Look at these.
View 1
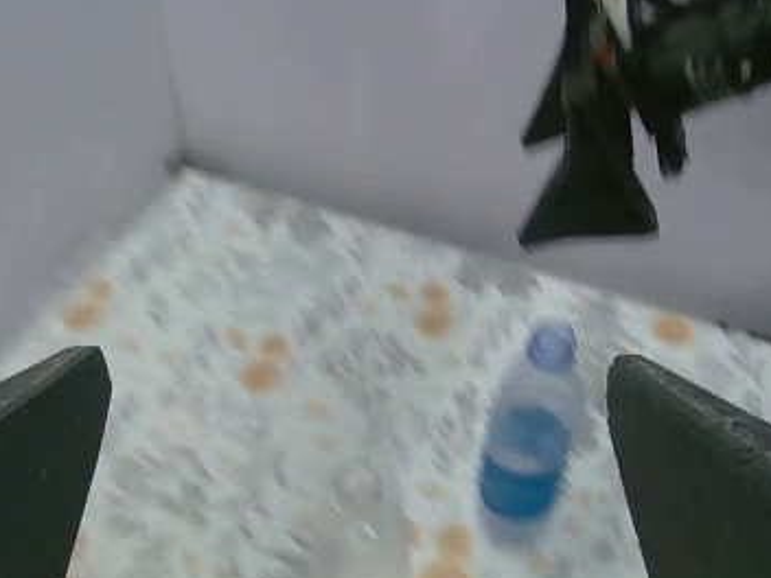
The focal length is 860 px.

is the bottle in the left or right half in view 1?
right

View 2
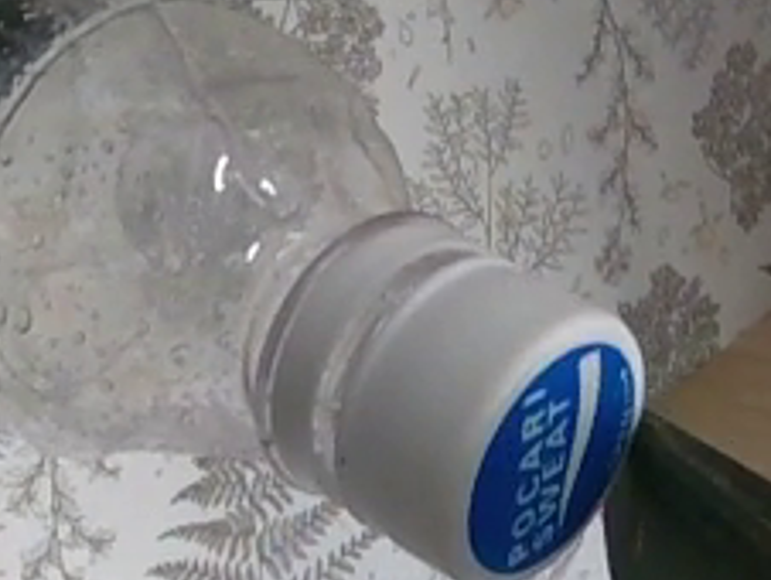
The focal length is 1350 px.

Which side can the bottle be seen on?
left

